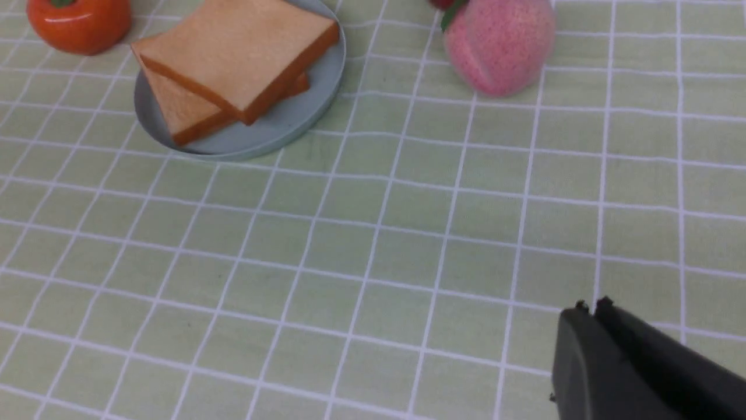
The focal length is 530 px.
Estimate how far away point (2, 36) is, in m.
0.576
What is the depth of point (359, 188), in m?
0.393
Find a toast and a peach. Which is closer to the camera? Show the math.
Toast: pixel (236, 51), depth ~ 43.2 cm
Peach: pixel (501, 30), depth ~ 35.8 cm
Compare the depths: 35.8 < 43.2
Closer: peach
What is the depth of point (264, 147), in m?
0.415
